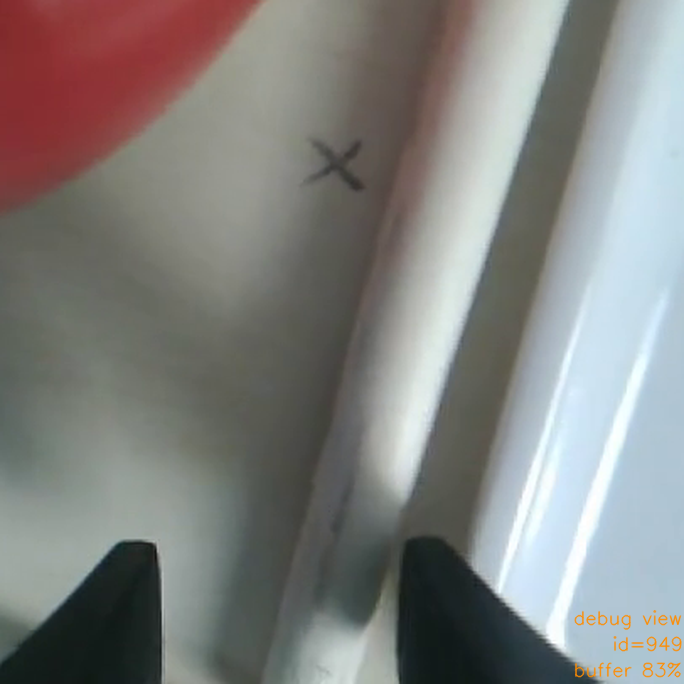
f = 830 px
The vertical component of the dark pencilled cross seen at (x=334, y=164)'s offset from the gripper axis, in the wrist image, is 6 cm up.
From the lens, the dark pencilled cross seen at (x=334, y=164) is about 12 cm away.
